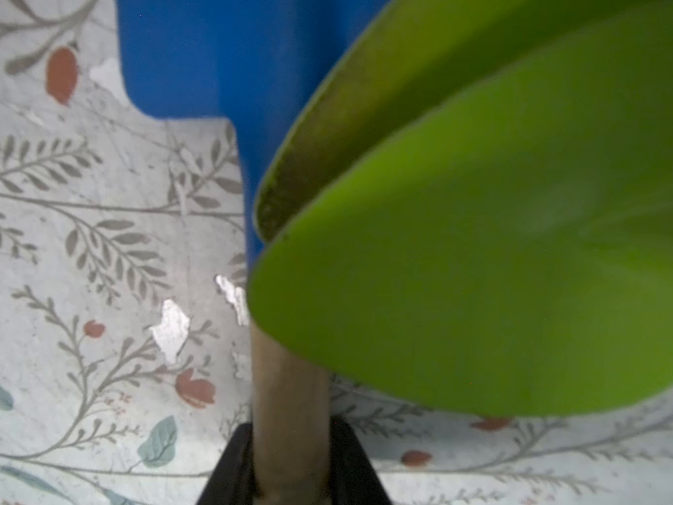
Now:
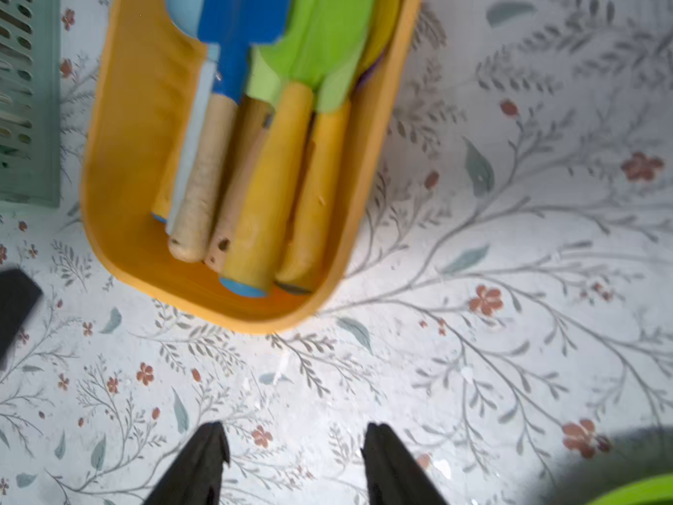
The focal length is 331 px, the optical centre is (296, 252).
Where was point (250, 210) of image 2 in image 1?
out of view
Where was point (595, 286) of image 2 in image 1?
out of view
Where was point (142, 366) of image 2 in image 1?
out of view
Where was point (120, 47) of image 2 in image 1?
out of view
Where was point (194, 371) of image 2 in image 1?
out of view
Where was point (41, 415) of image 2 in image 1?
out of view
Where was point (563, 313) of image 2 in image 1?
out of view
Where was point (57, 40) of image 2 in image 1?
out of view
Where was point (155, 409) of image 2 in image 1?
out of view
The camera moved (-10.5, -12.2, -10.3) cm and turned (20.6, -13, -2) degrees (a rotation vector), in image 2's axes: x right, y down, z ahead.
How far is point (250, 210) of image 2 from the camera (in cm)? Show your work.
Match in image 1: out of view, so can't triangulate
Depth ≈ 15.9 cm
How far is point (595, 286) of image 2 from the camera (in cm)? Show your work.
Match in image 1: out of view, so can't triangulate
Depth ≈ 16.8 cm
